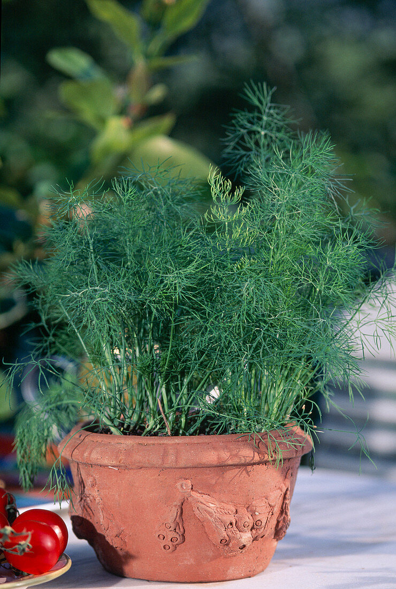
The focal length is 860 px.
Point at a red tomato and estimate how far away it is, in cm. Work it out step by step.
Position in the image: (37, 550)
Edge pixels: (32, 574), (36, 521)
Size in pixels = sqrt((36 - 32)^2 + (574 - 521)^2) = 53 px
Physical size: about 4.9 cm
Depth = focal length * physical size / size in pixels = 860 * 4.9 / 53 = 79.5 cm
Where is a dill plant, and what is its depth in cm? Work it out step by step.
Position in the image: (200, 293)
Edge pixels: (18, 425), (344, 199)
Size in pixels = sqrt((344 - 18)^2 + (425 - 199)^2) = 397 px
Physical size: about 40.3 cm
Depth = focal length * physical size / size in pixels = 860 * 40.3 / 397 = 87.3 cm
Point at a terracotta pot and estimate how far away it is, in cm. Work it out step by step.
Position in the image: (182, 501)
Edge pixels: (75, 501), (288, 503)
Size in pixels = sqrt((288 - 75)^2 + (503 - 501)^2) = 213 px
Physical size: about 21.0 cm
Depth = focal length * physical size / size in pixels = 860 * 21.0 / 213 = 84.8 cm
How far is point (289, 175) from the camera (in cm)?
89.5
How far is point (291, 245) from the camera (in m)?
0.86
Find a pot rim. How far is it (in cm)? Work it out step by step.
Position in the image: (184, 448)
Edge pixels: (59, 450), (312, 446)
Size in pixels = sqrt((312 - 59)^2 + (450 - 446)^2) = 253 px
Physical size: about 24.5 cm
Depth = focal length * physical size / size in pixels = 860 * 24.5 / 253 = 83.3 cm
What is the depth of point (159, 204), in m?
0.93
